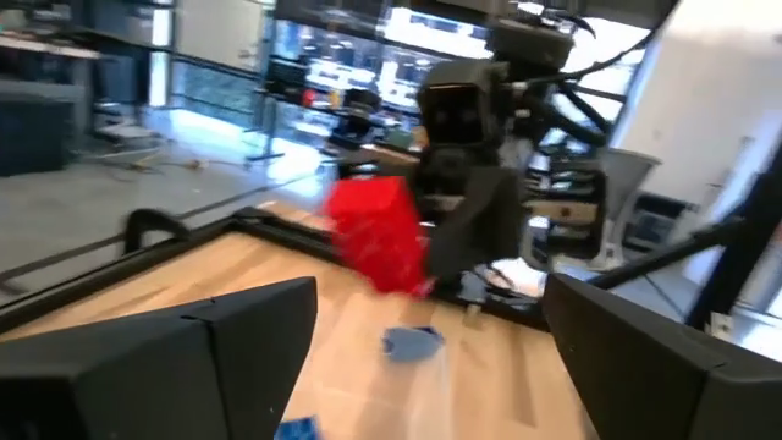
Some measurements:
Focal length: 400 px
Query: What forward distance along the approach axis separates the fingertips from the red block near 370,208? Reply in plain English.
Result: The red block near 370,208 is 2.5 inches ahead.
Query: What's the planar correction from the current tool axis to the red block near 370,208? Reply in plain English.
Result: You'd go 0.8 inches to the left and 0.2 inches up.
